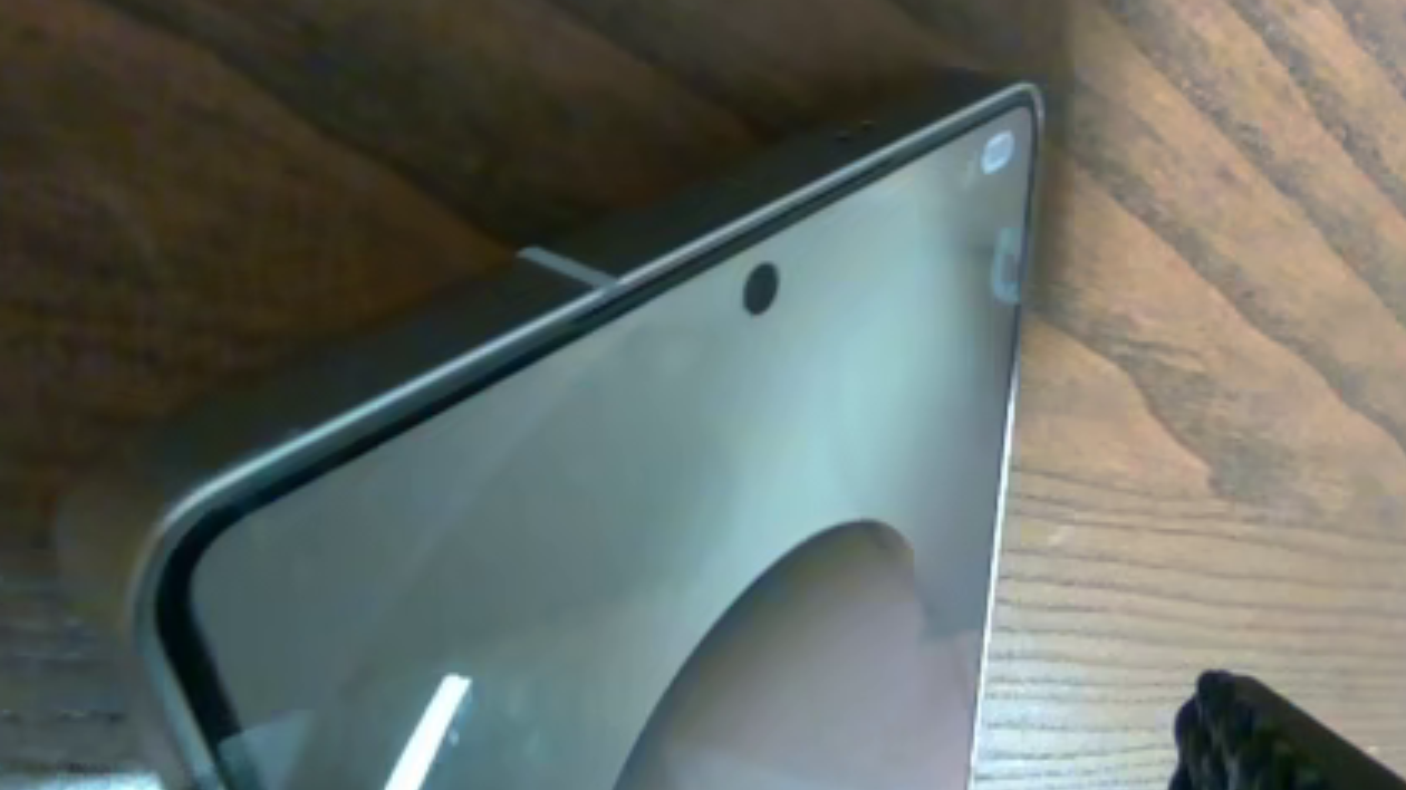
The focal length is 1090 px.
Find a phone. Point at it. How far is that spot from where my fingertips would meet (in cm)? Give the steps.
Where the fingertips would meet: at (805, 734), depth ≈ 9.5 cm
Phone: at (533, 580), depth ≈ 7.2 cm
Forward = object depth − fingertip depth = 7.2 − 9.5 = -2.3 cm
Right of the fingertips ≈ -1.8 cm
Down from the fingertips ≈ -1.8 cm
Distance = √(forward² + right² + down²) = √((-2.3)² + (-1.8)² + (-1.8)²) = 3.4 cm
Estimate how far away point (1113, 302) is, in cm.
12.5
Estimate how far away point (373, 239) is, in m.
0.076
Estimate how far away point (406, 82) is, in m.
0.073
